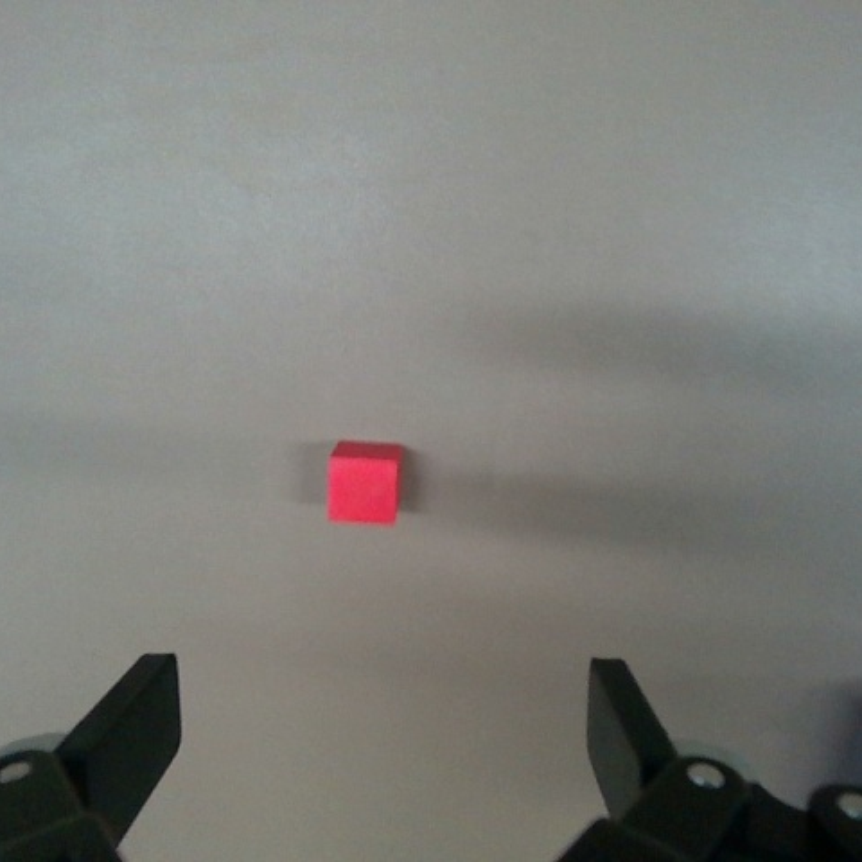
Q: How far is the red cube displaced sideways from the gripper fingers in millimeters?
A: 23 millimetres to the left
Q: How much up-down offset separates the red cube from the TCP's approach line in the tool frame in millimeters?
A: 25 millimetres up
